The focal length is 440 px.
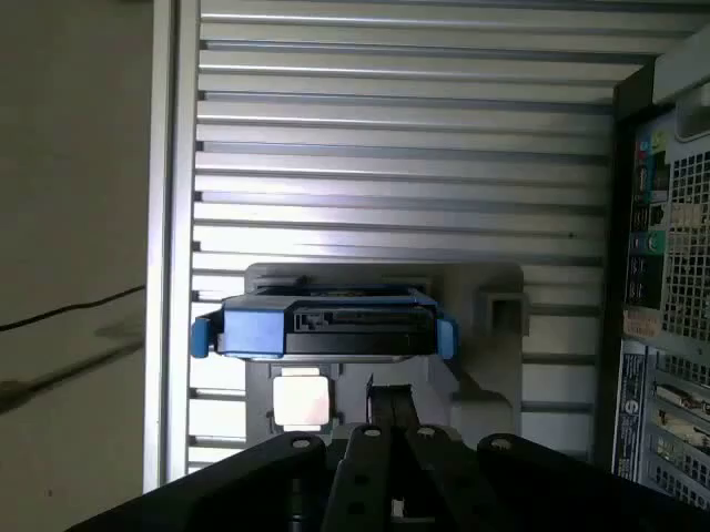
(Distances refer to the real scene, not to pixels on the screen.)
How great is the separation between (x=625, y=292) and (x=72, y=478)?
1.417 m

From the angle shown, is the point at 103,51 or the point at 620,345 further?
the point at 103,51

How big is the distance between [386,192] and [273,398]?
0.604 ft

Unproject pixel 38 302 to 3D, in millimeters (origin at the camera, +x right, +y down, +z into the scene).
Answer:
(-862, 91, 1162)

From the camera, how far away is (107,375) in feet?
3.822

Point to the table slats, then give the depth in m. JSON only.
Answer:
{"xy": [389, 212], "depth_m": 0.343}

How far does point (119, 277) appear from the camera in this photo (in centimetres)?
115.4

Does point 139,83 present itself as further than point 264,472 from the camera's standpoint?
Yes

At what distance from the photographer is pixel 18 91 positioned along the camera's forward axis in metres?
1.161

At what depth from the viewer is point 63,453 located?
1175 millimetres

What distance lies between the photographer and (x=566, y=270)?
1.119ft

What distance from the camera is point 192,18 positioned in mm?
342

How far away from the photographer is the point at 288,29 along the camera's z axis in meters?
0.341

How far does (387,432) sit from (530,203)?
0.918ft

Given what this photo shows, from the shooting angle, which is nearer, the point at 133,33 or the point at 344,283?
the point at 344,283

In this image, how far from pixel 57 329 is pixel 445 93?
1.245 meters

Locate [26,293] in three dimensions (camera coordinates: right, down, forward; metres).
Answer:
(-0.895, 0.067, 1.162)

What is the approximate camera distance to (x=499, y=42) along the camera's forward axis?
1.105 feet
